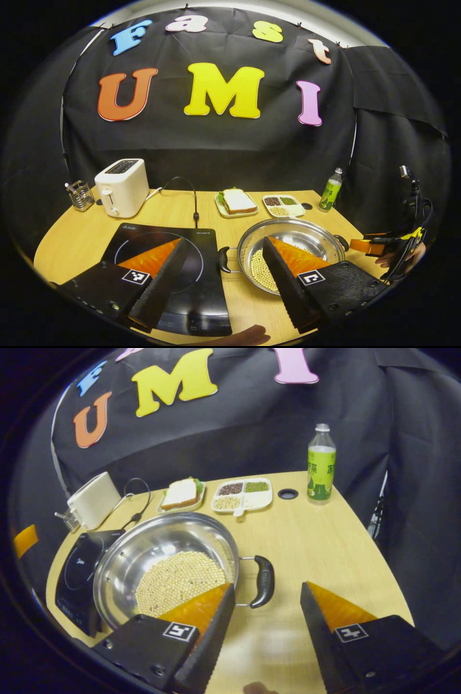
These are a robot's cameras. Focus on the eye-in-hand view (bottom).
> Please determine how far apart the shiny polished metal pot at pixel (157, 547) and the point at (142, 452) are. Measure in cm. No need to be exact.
About 55 cm, straight-line.
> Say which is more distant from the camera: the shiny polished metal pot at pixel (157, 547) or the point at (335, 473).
I think the point at (335, 473).
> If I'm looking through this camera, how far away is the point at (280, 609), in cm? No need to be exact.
20 cm.
